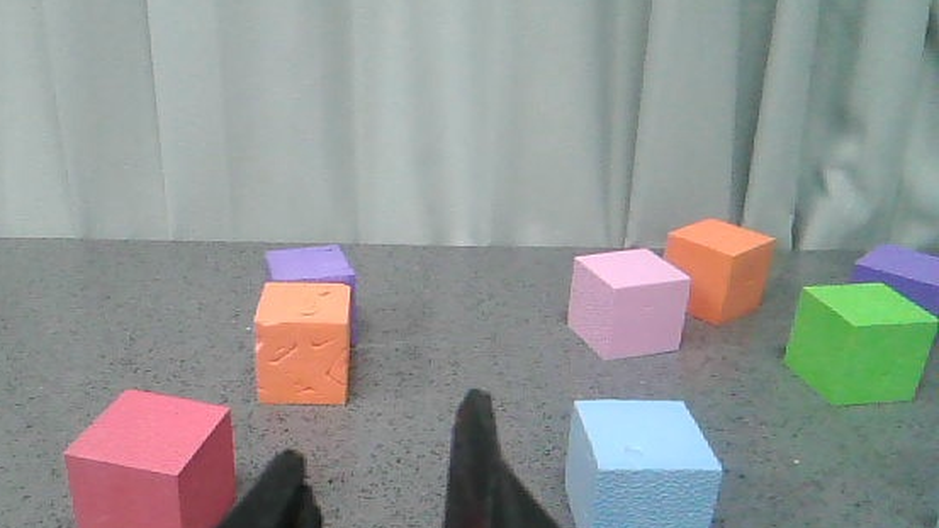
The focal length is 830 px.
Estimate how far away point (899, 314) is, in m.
0.549
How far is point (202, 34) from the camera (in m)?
0.729
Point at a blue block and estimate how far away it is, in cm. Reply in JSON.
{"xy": [642, 469], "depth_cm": 40.2}
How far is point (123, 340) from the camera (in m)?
0.631
